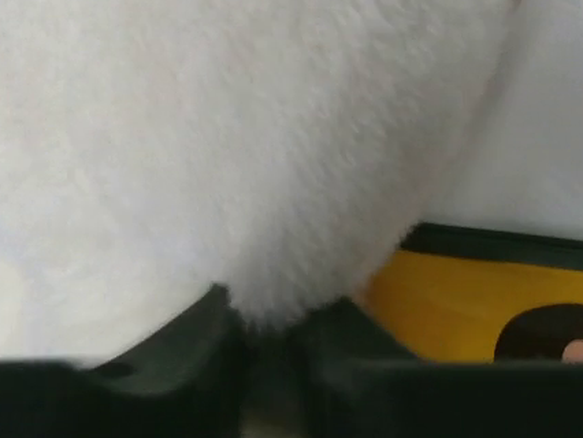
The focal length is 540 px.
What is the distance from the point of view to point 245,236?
0.129 meters

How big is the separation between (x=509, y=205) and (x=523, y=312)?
3.9 cm

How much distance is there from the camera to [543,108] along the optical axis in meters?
0.168

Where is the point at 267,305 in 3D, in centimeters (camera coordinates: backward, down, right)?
(-11.2, 1.8, -0.5)

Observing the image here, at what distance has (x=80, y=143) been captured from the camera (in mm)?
165

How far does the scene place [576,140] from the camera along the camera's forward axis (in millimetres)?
167

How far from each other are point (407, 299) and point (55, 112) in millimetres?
136

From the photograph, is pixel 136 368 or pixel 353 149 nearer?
pixel 136 368

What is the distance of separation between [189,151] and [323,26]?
1.89 inches

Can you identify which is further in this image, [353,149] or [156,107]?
[156,107]

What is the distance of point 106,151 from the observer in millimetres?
160

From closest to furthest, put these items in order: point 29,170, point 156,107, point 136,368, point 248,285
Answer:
1. point 136,368
2. point 248,285
3. point 156,107
4. point 29,170

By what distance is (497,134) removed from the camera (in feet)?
0.594

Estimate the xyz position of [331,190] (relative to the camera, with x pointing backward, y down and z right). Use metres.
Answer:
(-0.123, -0.007, 0.009)

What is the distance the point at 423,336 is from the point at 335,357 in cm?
11.8

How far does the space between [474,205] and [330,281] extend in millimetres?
101

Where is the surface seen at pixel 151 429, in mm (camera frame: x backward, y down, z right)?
(-50, 19, -13)

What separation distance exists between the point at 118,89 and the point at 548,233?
0.151 meters

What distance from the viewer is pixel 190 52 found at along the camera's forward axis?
0.480 feet

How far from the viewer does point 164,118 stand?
0.150m

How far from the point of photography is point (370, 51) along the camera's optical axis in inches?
4.90

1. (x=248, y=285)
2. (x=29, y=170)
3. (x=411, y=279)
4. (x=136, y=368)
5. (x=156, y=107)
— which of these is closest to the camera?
(x=136, y=368)
